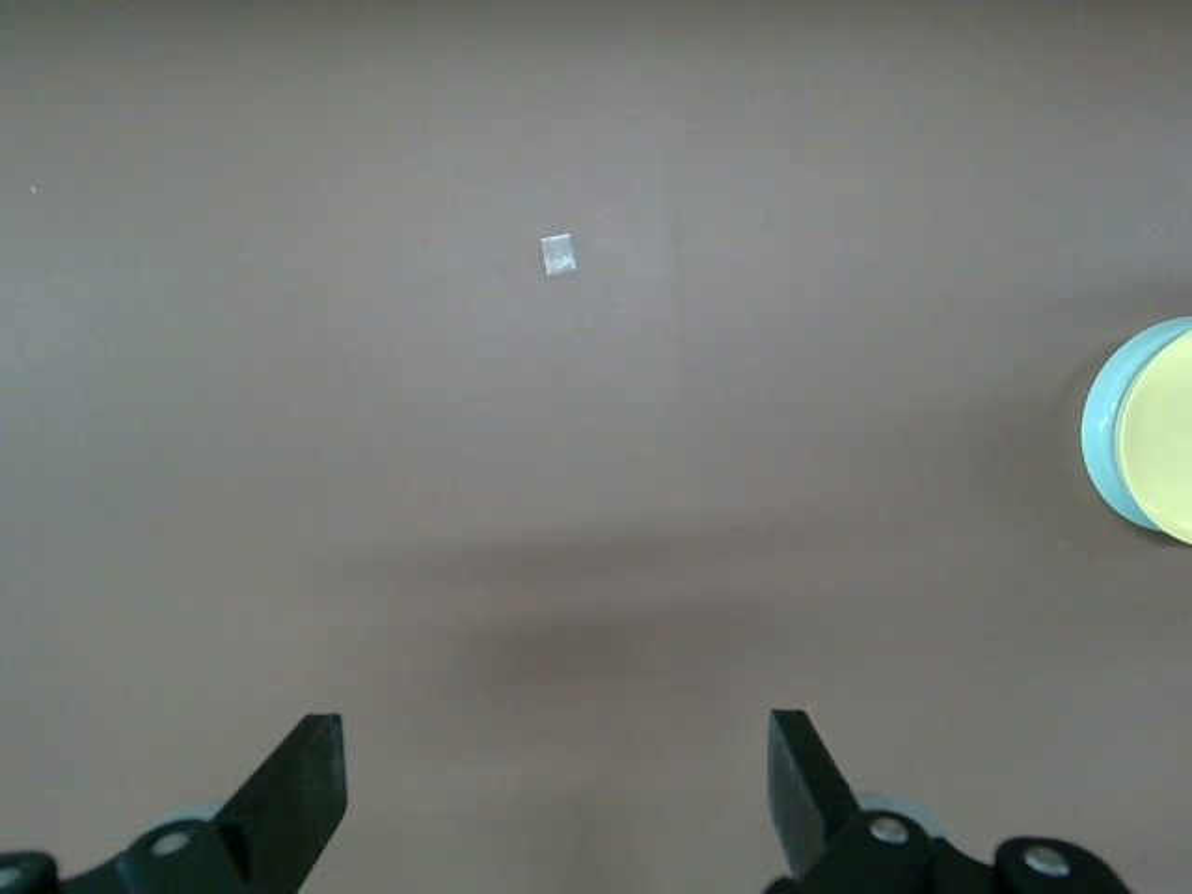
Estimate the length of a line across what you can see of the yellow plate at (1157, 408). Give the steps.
Physical size ≈ 13.0 cm
Opposite edges: (1154, 356), (1154, 522)
Apparent size = 522 - 356 = 166 px
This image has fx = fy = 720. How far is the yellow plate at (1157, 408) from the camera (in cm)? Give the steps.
Depth = focal length · physical size / apparent size = 720 · 13.0 / 166 = 56.4 cm
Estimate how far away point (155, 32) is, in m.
0.561
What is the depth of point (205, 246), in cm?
58.1
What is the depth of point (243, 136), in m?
0.570
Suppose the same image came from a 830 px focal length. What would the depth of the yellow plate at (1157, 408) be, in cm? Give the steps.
Depth = focal length · physical size / apparent size = 830 · 13.0 / 166 = 65.0 cm
